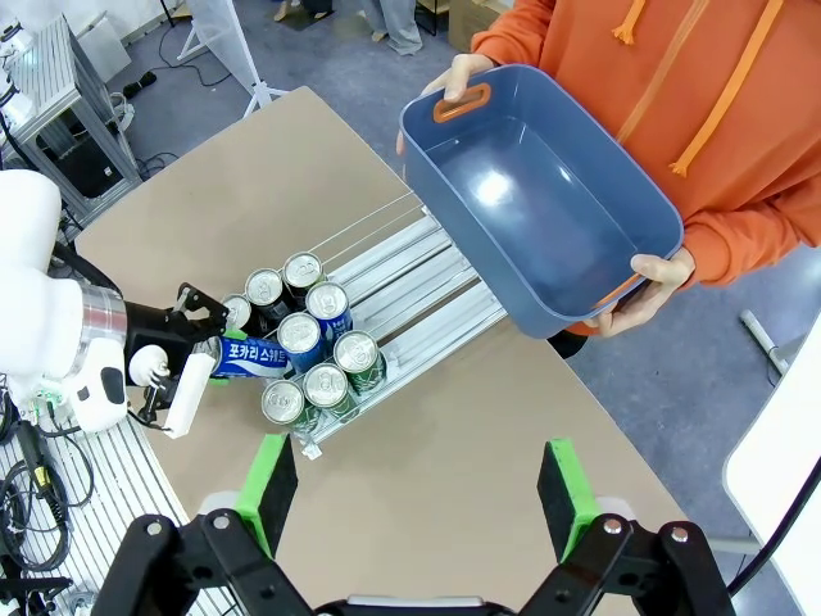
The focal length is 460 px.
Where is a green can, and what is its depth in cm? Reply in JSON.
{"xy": [286, 407], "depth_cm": 51.0}
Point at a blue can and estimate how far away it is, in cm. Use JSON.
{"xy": [326, 300], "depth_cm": 55.7}
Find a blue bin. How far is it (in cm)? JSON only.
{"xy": [545, 204], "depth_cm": 53.5}
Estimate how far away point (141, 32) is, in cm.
233.7
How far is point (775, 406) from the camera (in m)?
0.629
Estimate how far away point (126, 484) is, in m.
0.731
